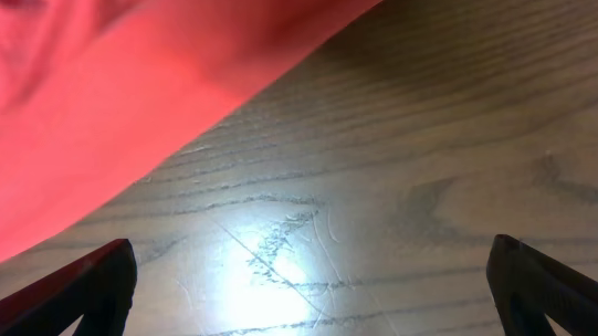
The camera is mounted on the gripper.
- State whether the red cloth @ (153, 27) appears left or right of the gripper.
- Left
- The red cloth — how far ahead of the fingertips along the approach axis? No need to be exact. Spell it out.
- One hundred twenty-three millimetres
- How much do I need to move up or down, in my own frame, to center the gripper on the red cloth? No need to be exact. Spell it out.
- Up by forty-five millimetres
